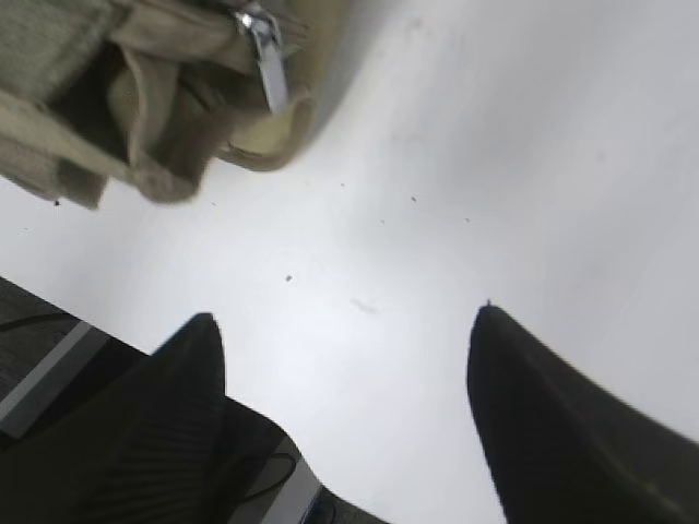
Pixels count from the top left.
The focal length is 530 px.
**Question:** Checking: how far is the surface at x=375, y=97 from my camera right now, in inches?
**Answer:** 11.2 inches

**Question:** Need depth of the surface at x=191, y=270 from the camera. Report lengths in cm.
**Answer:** 31.5 centimetres

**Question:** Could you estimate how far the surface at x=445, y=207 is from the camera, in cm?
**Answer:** 28.8 centimetres

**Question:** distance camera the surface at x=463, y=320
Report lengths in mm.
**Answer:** 296 millimetres

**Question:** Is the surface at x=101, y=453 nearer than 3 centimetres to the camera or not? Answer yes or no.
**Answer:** no

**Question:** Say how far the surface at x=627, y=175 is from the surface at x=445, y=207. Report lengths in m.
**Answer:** 0.092 metres

